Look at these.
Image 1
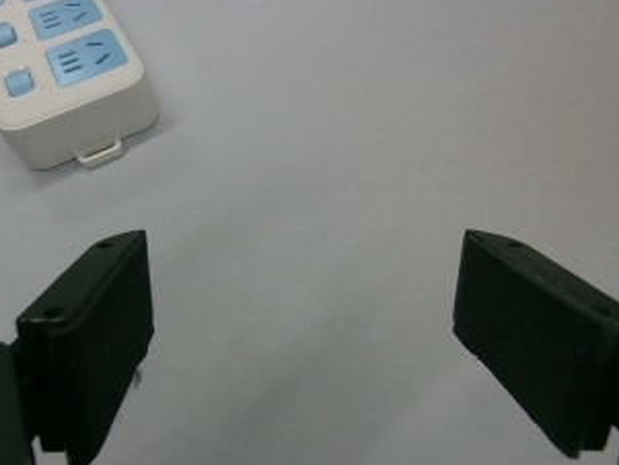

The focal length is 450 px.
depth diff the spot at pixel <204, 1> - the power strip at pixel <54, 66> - 8.2cm
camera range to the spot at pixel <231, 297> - 17.2cm
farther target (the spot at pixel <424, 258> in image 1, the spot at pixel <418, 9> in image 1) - the spot at pixel <418, 9> in image 1
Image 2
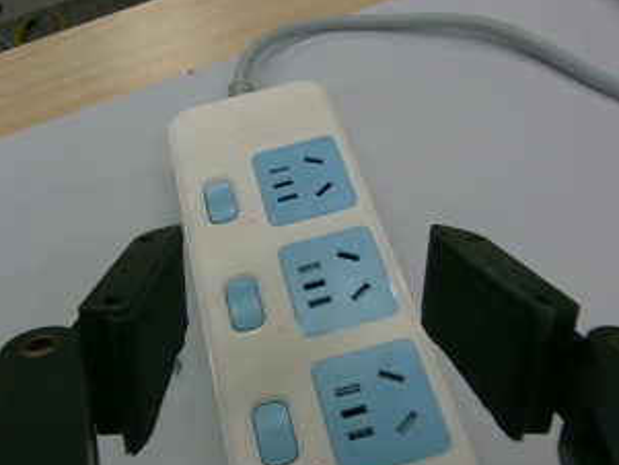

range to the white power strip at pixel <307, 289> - 15.4cm
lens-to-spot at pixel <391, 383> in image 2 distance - 14.0cm
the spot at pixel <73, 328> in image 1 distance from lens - 6.3cm
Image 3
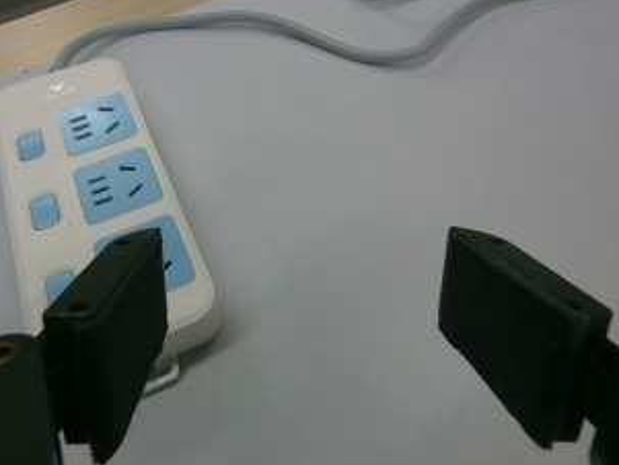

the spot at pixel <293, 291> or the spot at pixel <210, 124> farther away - the spot at pixel <210, 124>
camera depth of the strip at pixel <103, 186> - 19.0cm
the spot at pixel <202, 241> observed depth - 21.2cm
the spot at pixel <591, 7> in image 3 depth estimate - 33.6cm
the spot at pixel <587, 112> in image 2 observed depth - 22.0cm
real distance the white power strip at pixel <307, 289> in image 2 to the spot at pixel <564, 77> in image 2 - 17.6cm
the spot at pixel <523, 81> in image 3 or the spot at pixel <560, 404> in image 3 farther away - the spot at pixel <523, 81> in image 3
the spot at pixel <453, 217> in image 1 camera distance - 19.5cm
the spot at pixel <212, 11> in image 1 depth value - 27.5cm
